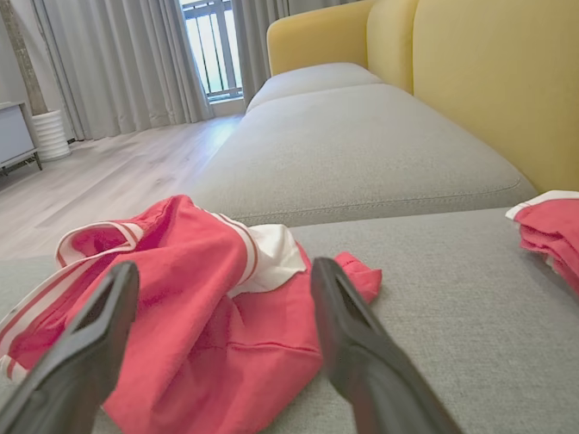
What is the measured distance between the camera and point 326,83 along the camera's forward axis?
1815 millimetres

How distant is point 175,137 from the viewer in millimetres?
3238

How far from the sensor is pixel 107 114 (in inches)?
150.93

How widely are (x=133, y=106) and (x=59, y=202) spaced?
2003mm

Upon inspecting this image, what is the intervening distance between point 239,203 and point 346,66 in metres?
1.885

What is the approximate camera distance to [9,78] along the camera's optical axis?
10.143 ft

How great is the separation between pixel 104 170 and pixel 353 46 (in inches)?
67.15

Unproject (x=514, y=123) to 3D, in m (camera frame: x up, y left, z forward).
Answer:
(0.151, -0.362, 0.761)

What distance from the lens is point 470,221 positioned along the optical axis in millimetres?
445

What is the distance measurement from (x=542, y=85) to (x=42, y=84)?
3800mm

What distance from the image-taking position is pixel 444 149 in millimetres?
753

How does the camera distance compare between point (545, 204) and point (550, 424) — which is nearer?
point (550, 424)

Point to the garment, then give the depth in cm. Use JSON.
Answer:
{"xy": [201, 309], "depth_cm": 22.9}

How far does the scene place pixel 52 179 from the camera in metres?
2.588

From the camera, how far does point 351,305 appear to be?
0.095 m

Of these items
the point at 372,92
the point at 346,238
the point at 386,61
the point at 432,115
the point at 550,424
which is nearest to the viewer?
the point at 550,424

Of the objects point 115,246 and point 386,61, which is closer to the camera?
point 115,246

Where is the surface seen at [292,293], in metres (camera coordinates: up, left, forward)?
(-0.050, -0.002, 0.280)
